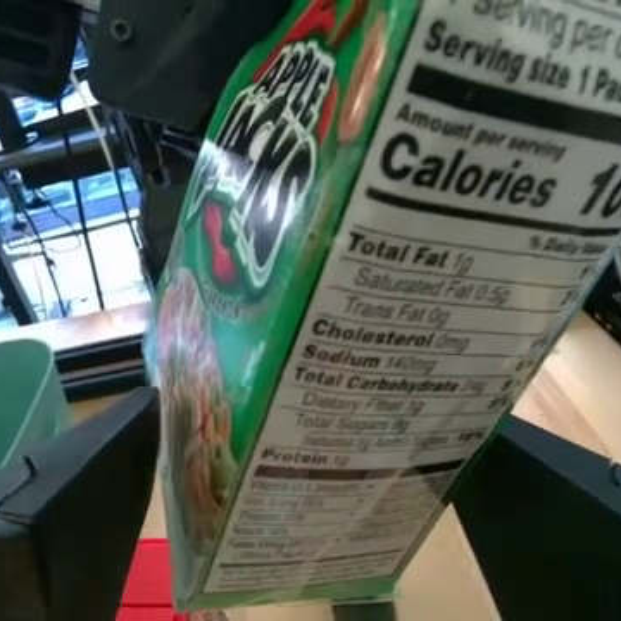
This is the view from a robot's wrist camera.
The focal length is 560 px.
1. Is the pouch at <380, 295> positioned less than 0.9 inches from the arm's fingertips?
No.
